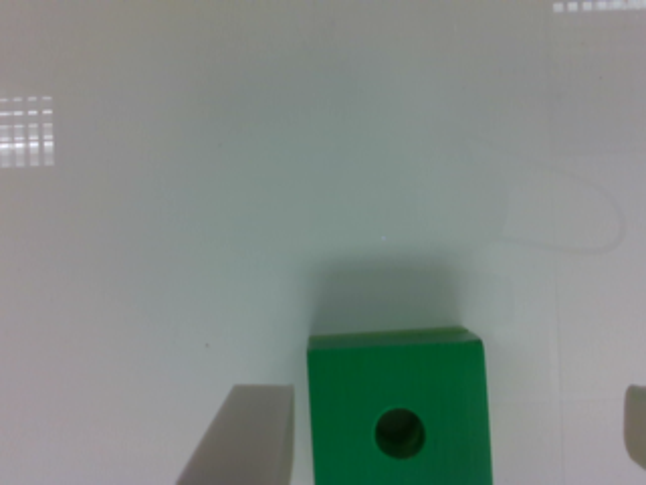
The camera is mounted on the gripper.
Could you check if the green block at (398, 411) is closer to the camera than 40 cm? Answer: Yes.
Now find how far the green block at (398, 411) is from the surface at (424, 310). Answer: 4 cm.
I want to know how far the surface at (182, 61) is from the camera. Answer: 24 cm.
What distance separates the surface at (402, 164) from the surface at (380, 352)? Answer: 7 cm.
the camera and the surface at (402, 164) more than 10 cm apart? Answer: Yes.
